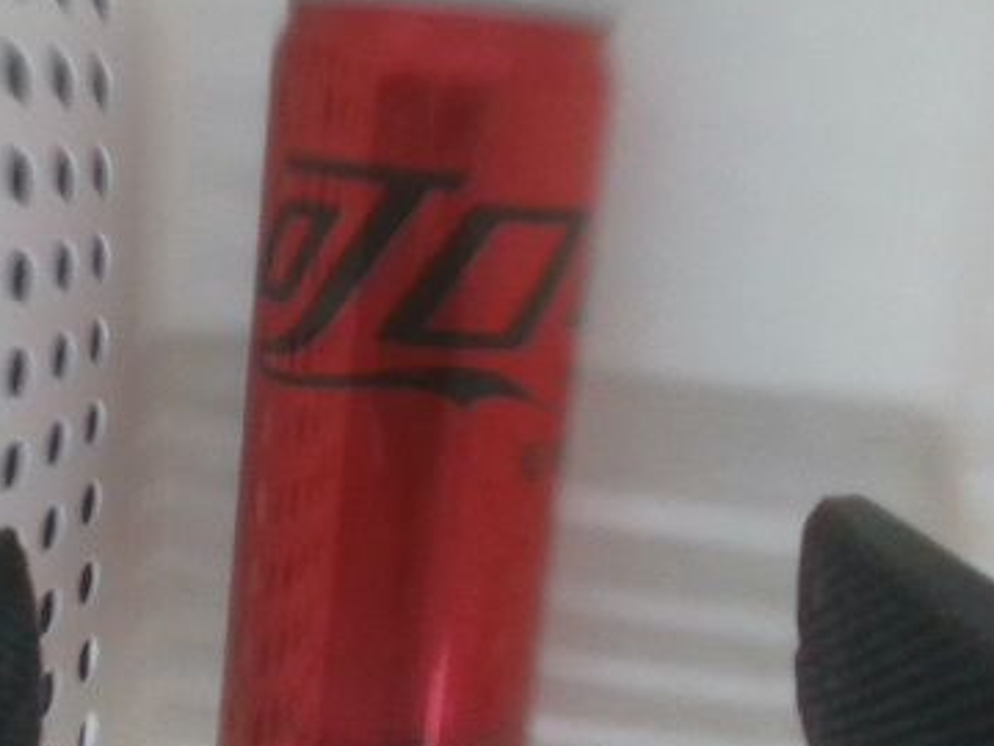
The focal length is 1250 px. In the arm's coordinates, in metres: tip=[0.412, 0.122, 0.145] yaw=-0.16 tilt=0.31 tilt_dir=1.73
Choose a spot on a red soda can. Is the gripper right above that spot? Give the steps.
Red soda can: pixel (426, 357)
Spot straight below the gripper: (466, 459)
Error right in the image ≈ -0.005 m
Error up in the image ≈ 0.016 m
Image right, in the arm's axes = (cos(yaw), sin(yaw)) = (cos(-0.16), sin(-0.16)) = (0.987, -0.159)
Image up, in the arm's axes = (-sin(yaw), cos(yaw)) = (0.159, 0.987)
Move = error right × image right + error up × image up = -0.005 × (0.987, -0.159) + 0.016 × (0.159, 0.987) = (-0.002, 0.017) m
Goal = tip + move = (0.412, 0.122) + (-0.002, 0.017) = (0.410, 0.139) m
Length of the move = √((-0.002)² + 0.017²) = 0.017 m
Lined up (within 0.02 m)? 0.017 < 0.02, so yes
